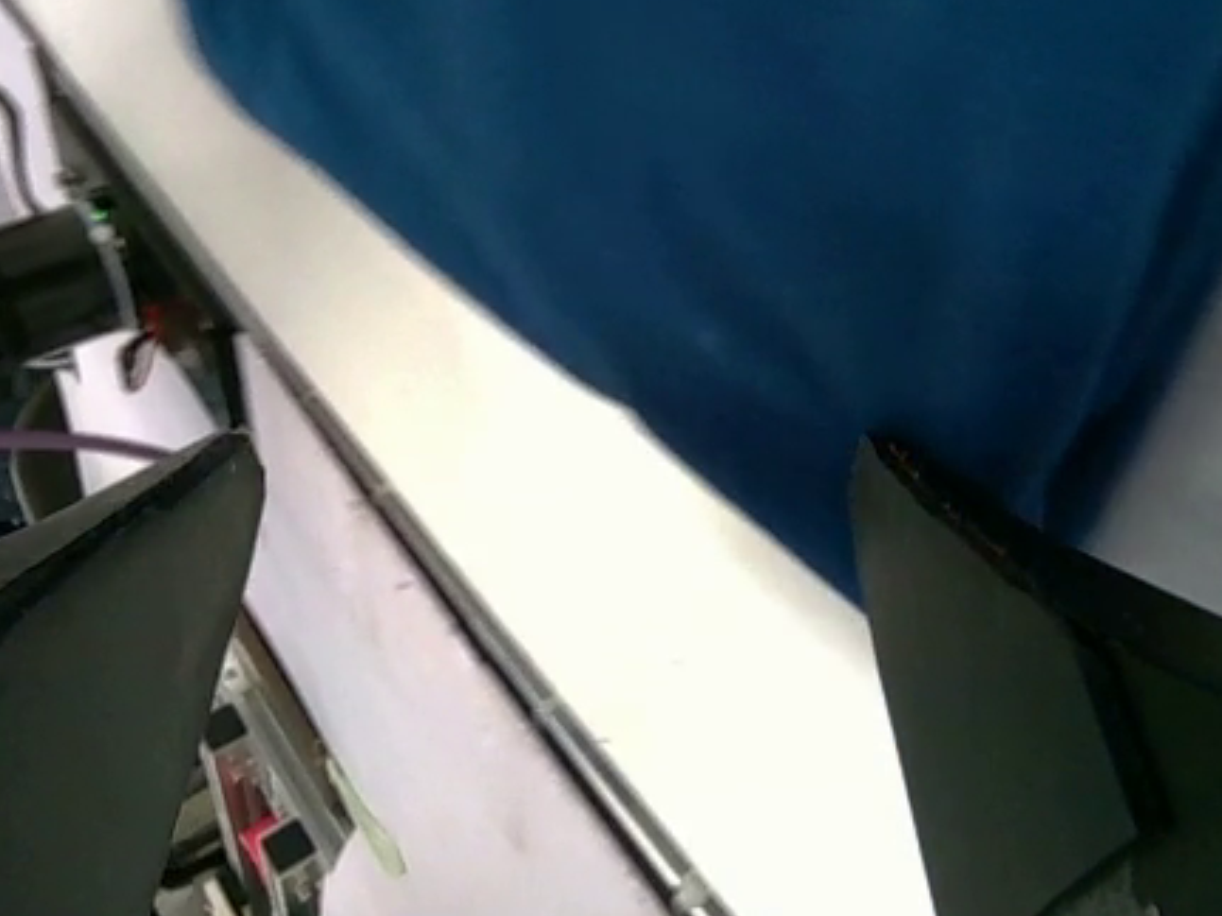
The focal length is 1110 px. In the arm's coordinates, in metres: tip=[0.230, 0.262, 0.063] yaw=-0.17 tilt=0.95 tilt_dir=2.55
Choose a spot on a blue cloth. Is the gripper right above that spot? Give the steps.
Blue cloth: pixel (817, 21)
Spot straight below the gripper: (715, 384)
Error right in the image ~ 0.013 m
Error up in the image ~ 0.057 m
Image right, in the arm's axes = (cos(yaw), sin(yaw)) = (cos(-0.17), sin(-0.17)) = (0.986, -0.169)
Image up, in the arm's axes = (-sin(yaw), cos(yaw)) = (0.169, 0.986)
Move = error right * image right + error up * image up = 0.013 * (0.986, -0.169) + 0.057 * (0.169, 0.986) = (0.022, 0.054) m
New position = tip + move = (0.230, 0.262) + (0.022, 0.054) = (0.252, 0.316) m
Length of the move = sqrt(0.022**2 + 0.054**2) = 0.058 m
Lined up (within 0.02 m)? 0.058 >= 0.02, so no
